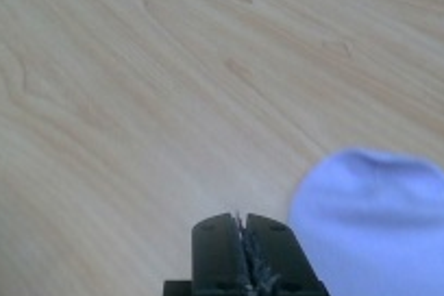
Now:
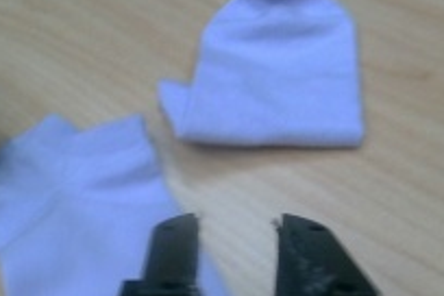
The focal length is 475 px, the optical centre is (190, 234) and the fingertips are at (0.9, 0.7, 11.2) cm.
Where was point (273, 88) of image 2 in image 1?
[381, 287]
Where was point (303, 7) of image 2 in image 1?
[414, 181]
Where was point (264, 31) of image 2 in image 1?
[366, 205]
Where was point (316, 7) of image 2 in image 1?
[430, 183]
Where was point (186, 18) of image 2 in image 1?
[269, 166]
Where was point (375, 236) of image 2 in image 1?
out of view
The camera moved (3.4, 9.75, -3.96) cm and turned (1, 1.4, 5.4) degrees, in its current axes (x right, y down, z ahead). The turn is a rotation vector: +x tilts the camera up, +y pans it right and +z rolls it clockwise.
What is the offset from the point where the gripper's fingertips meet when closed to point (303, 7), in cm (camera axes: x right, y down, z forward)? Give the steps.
Match in image 1: (414, 181)
Lens distortion: small
With the camera's turn undone = (414, 181) rotated by (-1, -1.4, -5.4) degrees = (394, 170)
Shift in y = 170 - 7 = 163 px
Pixels from centre = 170 - 234 = -64 px
Depth = (focal length * move down - pixels from centre * move ahead) / shift = (475 * 9.75 - (-64) * (-3.96)) / 163 = (4631.25 - 253.44) / 163 = 4377.81 / 163 = 26.9 cm
Right of the camera = (x - centre x) * depth / focal length = (303 - 190) * 26.9 / 475 = 6.4 cm
Down from the camera = (y - centre y) * depth / focal length = (7 - 234) * 26.9 / 475 = -12.9 cm
Offset = (right, down, depth) - fingertips = (6.4, -12.9, 26.9) - (0.9, 0.7, 11.2) = (5.5, -13.6, 15.7) cm
Would the fingertips close on that exact spot? no
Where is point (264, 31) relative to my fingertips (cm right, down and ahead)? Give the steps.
Match in image 1: (366, 205)
Lens distortion: small
With the camera's turn undone = (366, 205) rotated by (-1, -1.4, -5.4) degrees = (350, 198)
Shift in y = 198 - 31 = 167 px
Pixels from centre = 198 - 234 = -36 px
Depth = (focal length * move down - pixels from centre * move ahead) / shift = (475 * 9.75 - (-36) * (-3.96)) / 167 = (4631.25 - 142.56) / 167 = 4488.69 / 167 = 26.9 cm
Right of the camera = (x - centre x) * depth / focal length = (264 - 190) * 26.9 / 475 = 4.2 cm
Down from the camera = (y - centre y) * depth / focal length = (31 - 234) * 26.9 / 475 = -11.5 cm
Offset = (right, down, depth) - fingertips = (4.2, -11.5, 26.9) - (0.9, 0.7, 11.2) = (3.3, -12.2, 15.7) cm
Would the fingertips close on that exact spot? no
